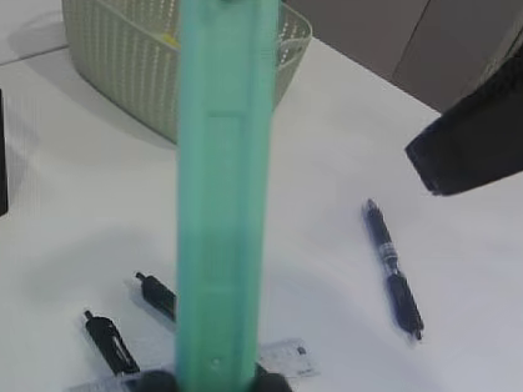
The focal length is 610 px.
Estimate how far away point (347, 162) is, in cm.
56.9
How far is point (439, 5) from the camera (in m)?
1.476
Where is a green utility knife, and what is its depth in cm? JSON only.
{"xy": [230, 14], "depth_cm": 9.1}
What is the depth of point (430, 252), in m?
0.505
